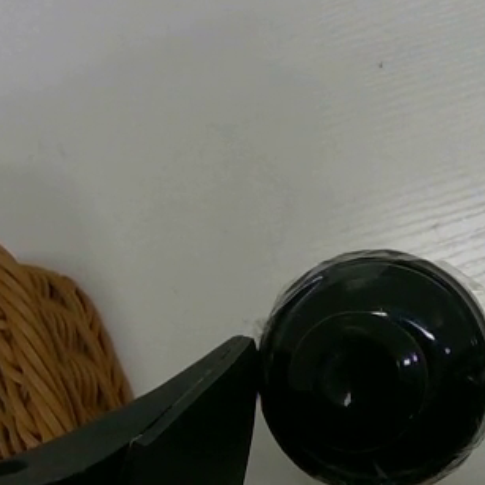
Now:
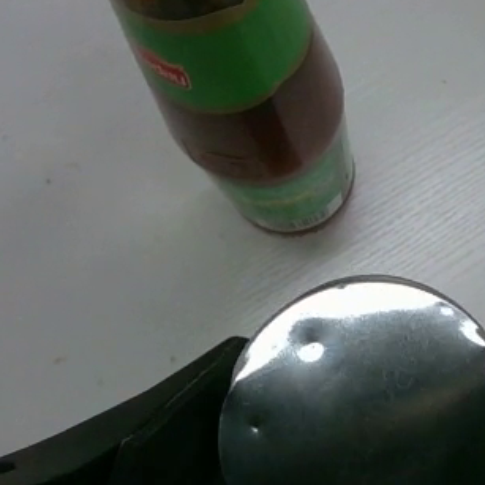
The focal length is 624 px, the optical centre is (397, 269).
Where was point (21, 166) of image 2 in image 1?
hidden
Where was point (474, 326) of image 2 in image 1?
moved
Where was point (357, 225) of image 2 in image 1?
out of view
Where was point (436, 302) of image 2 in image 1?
moved
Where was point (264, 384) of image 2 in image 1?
moved
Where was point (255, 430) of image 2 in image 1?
moved
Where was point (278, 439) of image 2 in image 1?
moved
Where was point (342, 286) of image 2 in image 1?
moved
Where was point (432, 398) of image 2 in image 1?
moved
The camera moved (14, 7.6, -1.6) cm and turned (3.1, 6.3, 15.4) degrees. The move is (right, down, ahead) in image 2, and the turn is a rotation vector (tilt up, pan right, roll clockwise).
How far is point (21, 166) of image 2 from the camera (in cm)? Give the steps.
Match in image 1: hidden, so can't triangulate
Estimated depth: about 26.9 cm
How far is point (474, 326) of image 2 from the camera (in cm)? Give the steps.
Match in image 1: it moved, so can't triangulate
Estimated depth: about 11.6 cm
